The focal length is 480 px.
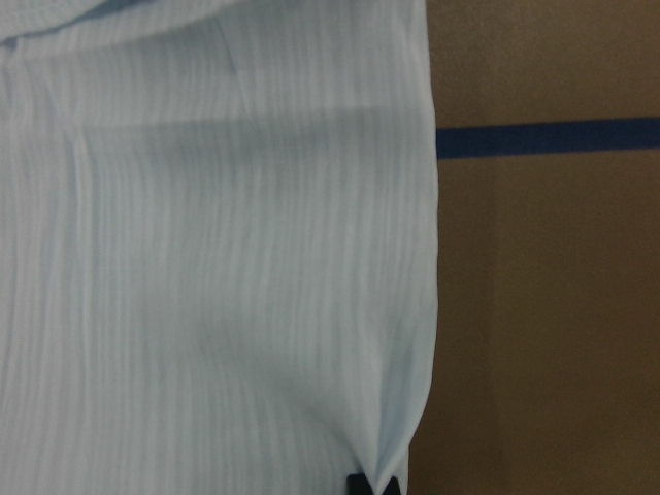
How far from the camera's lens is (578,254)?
0.153m

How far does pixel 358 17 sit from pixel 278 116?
4.1 centimetres

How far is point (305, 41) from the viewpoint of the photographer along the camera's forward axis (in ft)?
0.526

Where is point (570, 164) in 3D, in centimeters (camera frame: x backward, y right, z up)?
(-15.2, 7.6, 2.6)

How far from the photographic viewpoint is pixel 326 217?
0.164 meters

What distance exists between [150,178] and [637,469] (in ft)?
0.633

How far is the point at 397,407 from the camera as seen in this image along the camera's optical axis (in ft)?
0.515

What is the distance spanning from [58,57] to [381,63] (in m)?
0.116

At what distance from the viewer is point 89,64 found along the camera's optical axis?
0.560 feet

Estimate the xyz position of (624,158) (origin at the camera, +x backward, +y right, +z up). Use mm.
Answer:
(-150, 92, 28)

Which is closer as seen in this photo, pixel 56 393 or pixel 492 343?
pixel 492 343

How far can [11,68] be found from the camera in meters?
0.174

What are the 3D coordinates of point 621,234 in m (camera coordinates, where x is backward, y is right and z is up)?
(-0.151, 0.092, 0.004)

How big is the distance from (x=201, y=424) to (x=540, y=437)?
0.384 feet

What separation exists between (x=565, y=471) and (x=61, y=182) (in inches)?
8.01

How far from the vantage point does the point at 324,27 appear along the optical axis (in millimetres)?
159

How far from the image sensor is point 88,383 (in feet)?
0.587

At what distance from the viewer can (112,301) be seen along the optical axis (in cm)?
17.7

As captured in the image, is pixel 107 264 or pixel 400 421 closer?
pixel 400 421

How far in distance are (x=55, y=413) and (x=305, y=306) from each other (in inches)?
4.16
